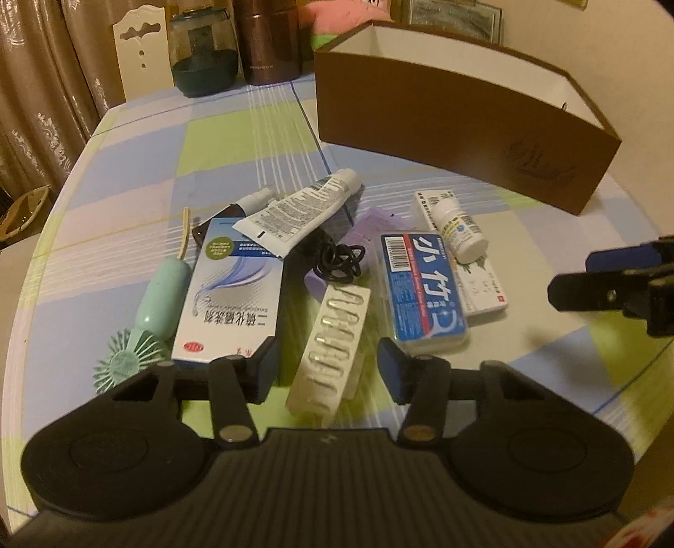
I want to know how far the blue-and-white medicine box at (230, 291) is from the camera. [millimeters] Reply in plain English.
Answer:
Its depth is about 195 mm.
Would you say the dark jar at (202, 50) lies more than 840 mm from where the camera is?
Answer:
No
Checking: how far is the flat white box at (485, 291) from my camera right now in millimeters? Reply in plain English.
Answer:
It's roughly 206 mm from the lens.
